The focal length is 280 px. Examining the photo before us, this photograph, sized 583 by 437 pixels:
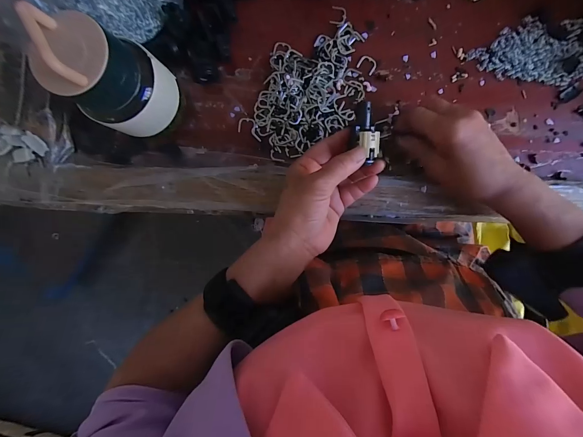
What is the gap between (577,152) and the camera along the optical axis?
0.957ft

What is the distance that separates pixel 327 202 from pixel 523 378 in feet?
0.504

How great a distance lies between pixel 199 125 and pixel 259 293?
7.70 inches

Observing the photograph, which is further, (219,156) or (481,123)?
(219,156)

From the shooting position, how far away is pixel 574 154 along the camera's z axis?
0.956 feet

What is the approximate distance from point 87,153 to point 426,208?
0.371 meters

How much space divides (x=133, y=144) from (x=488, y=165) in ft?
1.140

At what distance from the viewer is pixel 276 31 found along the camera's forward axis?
12.03 inches

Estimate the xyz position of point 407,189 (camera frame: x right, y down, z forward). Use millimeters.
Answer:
(120, -30, 286)

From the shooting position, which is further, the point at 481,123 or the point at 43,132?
the point at 43,132

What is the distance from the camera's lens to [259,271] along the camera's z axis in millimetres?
234

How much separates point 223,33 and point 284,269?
254 mm

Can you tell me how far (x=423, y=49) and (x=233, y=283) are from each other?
1.026 feet

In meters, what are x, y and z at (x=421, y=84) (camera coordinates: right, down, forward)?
(0.143, -0.147, 0.299)

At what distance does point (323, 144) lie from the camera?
0.837 ft

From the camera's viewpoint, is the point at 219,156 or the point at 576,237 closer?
the point at 576,237

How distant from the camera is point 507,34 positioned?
0.289m

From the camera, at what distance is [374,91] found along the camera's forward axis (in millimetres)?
301

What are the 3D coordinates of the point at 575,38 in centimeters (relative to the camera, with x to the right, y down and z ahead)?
(30.5, -19.3, 28.4)

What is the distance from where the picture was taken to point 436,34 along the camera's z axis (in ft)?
0.971

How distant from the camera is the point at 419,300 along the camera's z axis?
0.798 feet
